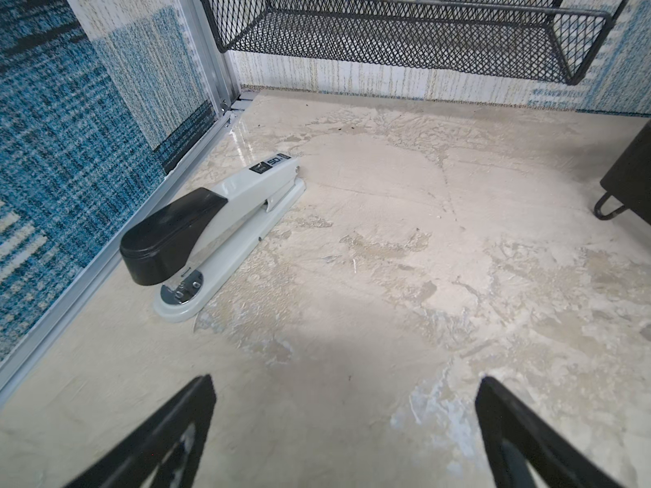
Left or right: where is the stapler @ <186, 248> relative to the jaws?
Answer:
Left.
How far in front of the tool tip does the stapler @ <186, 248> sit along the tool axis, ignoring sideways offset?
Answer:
0.085 meters.
